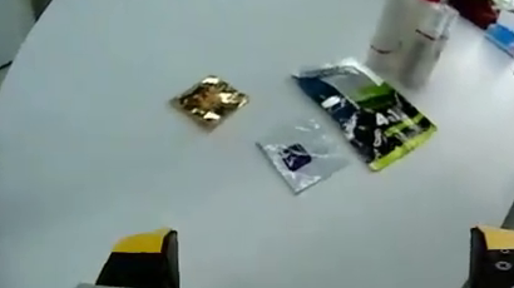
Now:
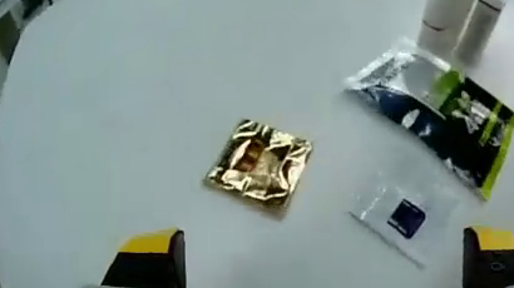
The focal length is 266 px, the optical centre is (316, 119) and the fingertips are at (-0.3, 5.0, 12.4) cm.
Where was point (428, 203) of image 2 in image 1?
[319, 154]
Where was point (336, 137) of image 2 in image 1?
[270, 99]
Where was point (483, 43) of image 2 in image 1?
[421, 69]
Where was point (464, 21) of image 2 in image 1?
[403, 47]
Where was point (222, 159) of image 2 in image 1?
[187, 93]
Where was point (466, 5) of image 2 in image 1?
[406, 34]
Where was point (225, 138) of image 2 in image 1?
[194, 82]
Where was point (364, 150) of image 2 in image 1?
[285, 111]
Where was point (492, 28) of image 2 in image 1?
[433, 58]
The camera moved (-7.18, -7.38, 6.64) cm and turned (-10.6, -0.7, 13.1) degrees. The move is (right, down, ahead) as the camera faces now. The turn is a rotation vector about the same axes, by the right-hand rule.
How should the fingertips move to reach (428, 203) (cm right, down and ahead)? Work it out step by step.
Match in image 1: (319, 154)
Lens distortion: too large to triangulate
Depth by eye: about 17.2 cm
Right of the camera: about 8.0 cm
Down from the camera: about 6.0 cm
Offset = (right, down, depth) - fingertips = (8.0, 6.0, 17.2) - (-0.3, 5.0, 12.4) = (8.3, 1.0, 4.8) cm
Would closing now pinch that exact spot? no
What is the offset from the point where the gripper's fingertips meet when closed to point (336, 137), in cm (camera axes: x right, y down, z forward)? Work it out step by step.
Match in image 1: (270, 99)
Lens distortion: small
With the camera's turn undone = (270, 99) rotated by (10.6, 0.7, -13.1) degrees = (263, 60)
Disparity in y = 60 - 137 = -77 px
Pixels from centre = 60 - 119 = -59 px
Depth = (focal length * move down - pixels from centre * move ahead) / disparity = (266 * (-7.38) - (-59) * 6.64) / (-77) = (-1963.08 - (-391.76)) / (-77) = -1571.32 / (-77) = 20.4 cm
Right of the camera = (x - centre x) * depth / focal length = (336 - 316) * 20.4 / 266 = 1.5 cm
Down from the camera = (y - centre y) * depth / focal length = (137 - 119) * 20.4 / 266 = 1.4 cm
Offset = (right, down, depth) - fingertips = (1.5, 1.4, 20.4) - (-0.3, 5.0, 12.4) = (1.8, -3.6, 8.0) cm
Would closing now pinch that exact spot? no
